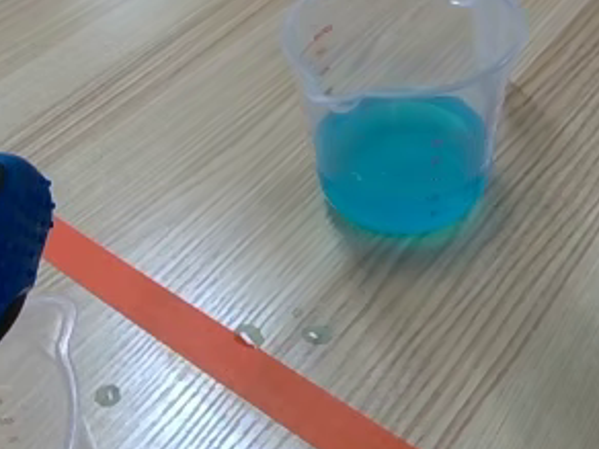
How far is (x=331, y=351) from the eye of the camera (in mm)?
313

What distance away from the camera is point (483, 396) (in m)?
0.293

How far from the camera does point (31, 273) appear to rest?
109mm

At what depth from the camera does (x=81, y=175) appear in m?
0.400

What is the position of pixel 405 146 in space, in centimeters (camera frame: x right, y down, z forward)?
(4.1, -3.0, 31.0)

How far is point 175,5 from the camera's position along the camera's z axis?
504 mm

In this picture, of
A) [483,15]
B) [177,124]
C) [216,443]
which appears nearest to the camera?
[216,443]

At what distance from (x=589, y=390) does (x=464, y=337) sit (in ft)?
0.158

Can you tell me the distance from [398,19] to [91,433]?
212mm

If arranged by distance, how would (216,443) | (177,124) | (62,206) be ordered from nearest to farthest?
(216,443) < (62,206) < (177,124)

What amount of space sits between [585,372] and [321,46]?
168 millimetres

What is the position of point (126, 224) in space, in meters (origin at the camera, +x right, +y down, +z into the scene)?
(-0.079, 0.000, 0.372)

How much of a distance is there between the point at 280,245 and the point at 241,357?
5.9cm

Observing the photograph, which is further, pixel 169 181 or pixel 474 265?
pixel 169 181

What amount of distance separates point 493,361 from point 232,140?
0.174m

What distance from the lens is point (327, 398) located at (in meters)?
0.298

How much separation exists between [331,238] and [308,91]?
7.5 centimetres

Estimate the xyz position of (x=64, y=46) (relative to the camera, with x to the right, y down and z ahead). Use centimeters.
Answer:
(-14.3, -10.9, 48.4)

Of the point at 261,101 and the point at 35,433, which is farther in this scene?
the point at 261,101

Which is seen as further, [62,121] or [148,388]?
[62,121]

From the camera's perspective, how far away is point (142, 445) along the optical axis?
29.4cm

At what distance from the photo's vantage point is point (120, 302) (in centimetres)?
34.0

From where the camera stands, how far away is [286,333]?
12.60 inches
